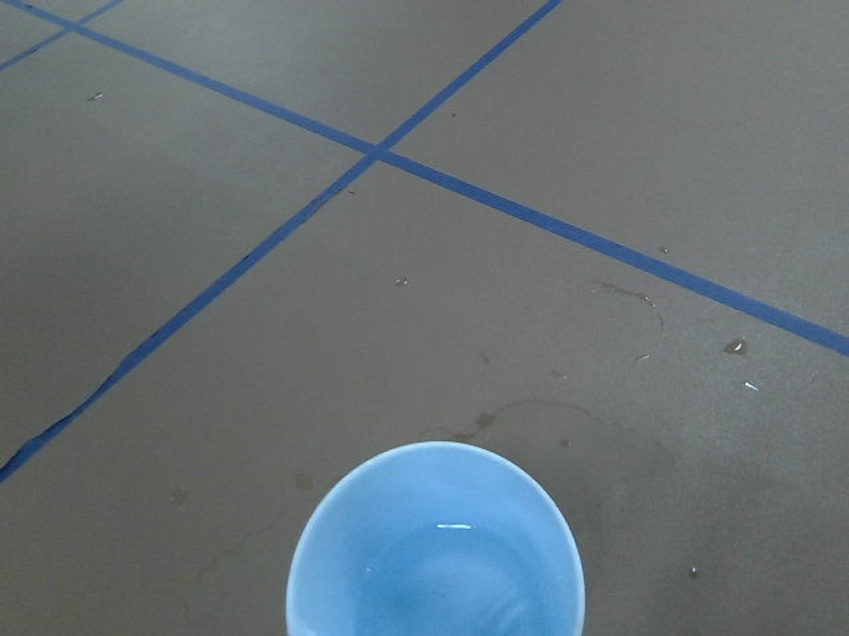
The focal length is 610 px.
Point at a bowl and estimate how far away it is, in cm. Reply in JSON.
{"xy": [438, 537], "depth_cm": 21.6}
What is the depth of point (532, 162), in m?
0.38
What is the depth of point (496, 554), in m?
0.21
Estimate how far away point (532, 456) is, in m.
0.26
